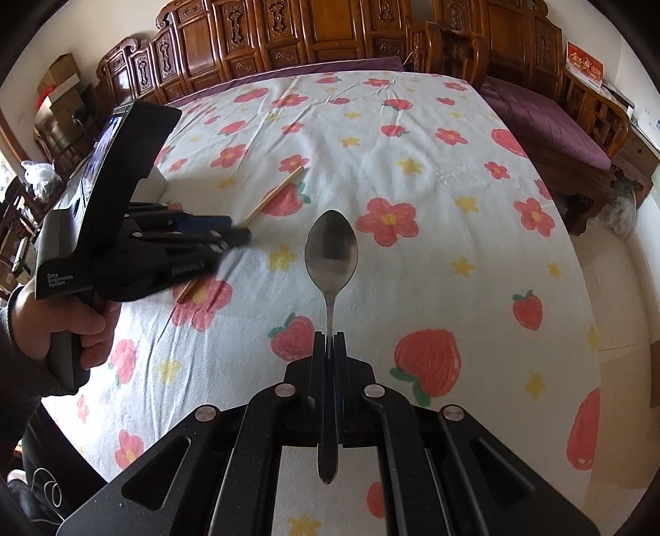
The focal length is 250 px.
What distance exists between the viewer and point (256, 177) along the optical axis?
274mm

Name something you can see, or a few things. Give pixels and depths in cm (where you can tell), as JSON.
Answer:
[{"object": "floor", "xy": [619, 288]}, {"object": "metal spoon", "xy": [331, 251], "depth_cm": 13.6}, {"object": "chopstick", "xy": [275, 192], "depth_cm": 25.0}]

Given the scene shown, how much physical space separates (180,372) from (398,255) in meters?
0.21

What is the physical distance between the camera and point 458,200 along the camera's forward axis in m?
0.22

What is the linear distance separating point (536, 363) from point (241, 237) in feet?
0.89

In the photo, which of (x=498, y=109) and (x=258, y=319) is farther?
(x=498, y=109)

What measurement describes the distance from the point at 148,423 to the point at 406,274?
25.8cm

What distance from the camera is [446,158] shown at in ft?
0.83

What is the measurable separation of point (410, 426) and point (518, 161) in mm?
359

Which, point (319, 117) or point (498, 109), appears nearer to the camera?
point (319, 117)

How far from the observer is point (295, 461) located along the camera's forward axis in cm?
13.7

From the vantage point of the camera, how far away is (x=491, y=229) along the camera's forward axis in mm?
201

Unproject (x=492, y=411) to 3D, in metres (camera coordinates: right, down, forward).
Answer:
(0.115, 0.094, 0.133)

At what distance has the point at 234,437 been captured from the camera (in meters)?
0.07

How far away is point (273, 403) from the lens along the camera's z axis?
0.07 meters

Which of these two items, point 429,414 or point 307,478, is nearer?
point 429,414

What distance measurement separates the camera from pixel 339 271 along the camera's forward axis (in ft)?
0.45

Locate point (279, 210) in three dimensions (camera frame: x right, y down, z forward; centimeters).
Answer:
(-4.8, -6.7, 24.1)
